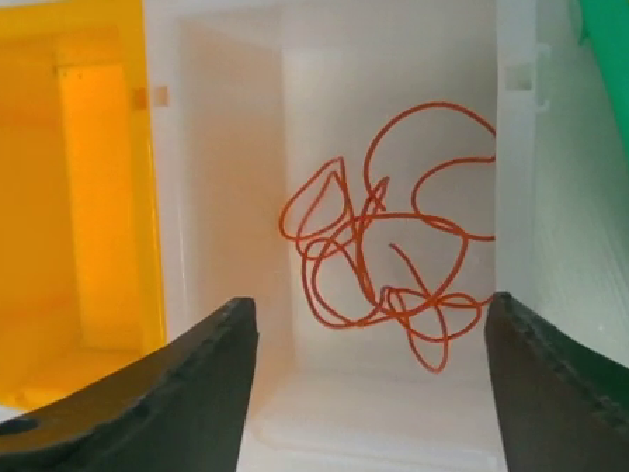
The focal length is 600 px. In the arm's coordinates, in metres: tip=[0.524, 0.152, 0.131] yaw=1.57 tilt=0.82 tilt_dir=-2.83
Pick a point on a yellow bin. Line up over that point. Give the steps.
Yellow bin: at (13, 80)
Spot straight below the gripper: (449, 243)
Offset right in the image ≈ -0.190 m
Offset up in the image ≈ 0.071 m
Image right, in the arm's axes = (cos(yaw), sin(yaw)) = (cos(1.57), sin(1.57)) = (0.001, 1.000)
Image up, in the arm's axes = (-sin(yaw), cos(yaw)) = (-1.000, 0.001)
Move = offset right × image right + offset up × image up = -0.190 × (0.001, 1.000) + 0.071 × (-1.000, 0.001) = (-0.071, -0.190) m
Target = tip + move = (0.524, 0.152) + (-0.071, -0.190) = (0.453, -0.038) m
Distance to move = √((-0.071)² + (-0.190)²) = 0.203 m
Already lined up (within 0.02 m)? 0.203 ≥ 0.02, so no
